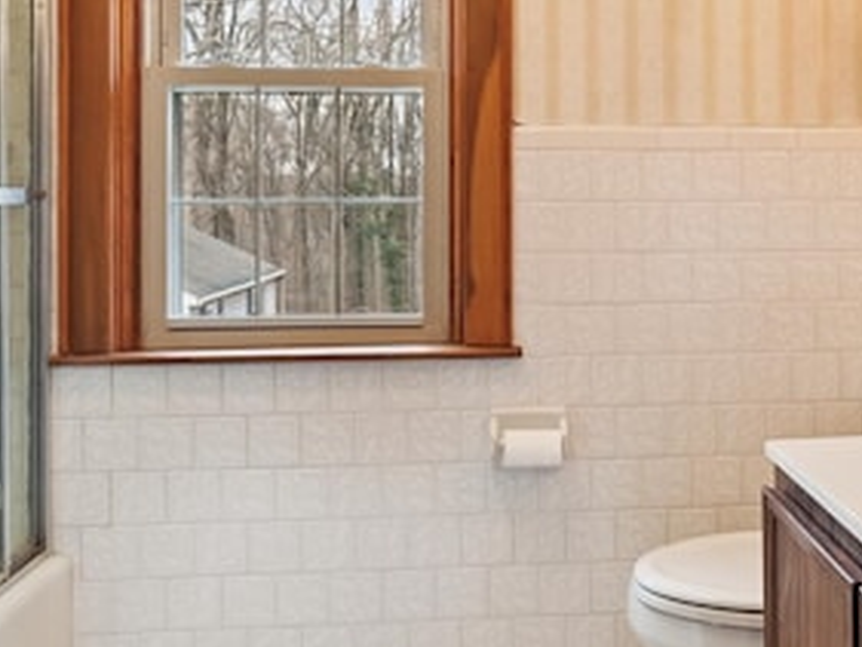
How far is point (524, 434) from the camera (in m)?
2.25
